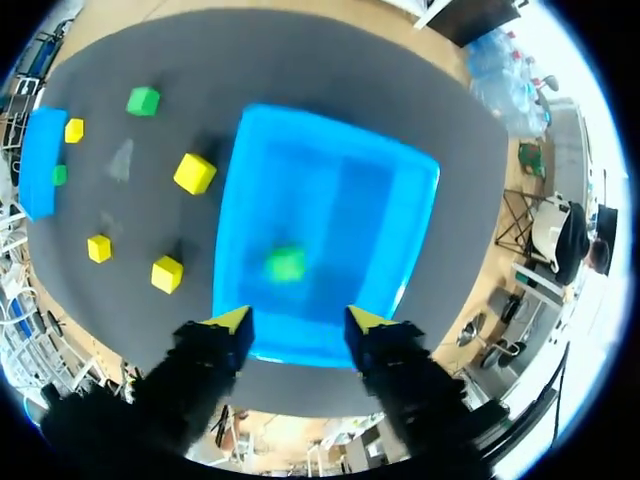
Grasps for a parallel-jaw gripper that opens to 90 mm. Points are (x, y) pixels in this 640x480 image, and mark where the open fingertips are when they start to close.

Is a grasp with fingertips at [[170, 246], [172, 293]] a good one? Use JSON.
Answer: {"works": true}

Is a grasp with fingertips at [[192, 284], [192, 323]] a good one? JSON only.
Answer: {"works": false, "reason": "misses"}

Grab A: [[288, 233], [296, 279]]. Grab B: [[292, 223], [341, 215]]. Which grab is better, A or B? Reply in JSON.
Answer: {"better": "A", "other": "misses"}

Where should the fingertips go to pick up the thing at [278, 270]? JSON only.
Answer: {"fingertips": [[264, 261], [311, 255]]}

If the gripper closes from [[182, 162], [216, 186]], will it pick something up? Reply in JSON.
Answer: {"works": true}

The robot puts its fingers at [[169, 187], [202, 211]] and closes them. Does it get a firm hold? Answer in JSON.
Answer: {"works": false, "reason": "misses"}

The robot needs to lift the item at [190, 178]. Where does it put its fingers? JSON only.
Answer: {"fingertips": [[193, 207], [206, 140]]}

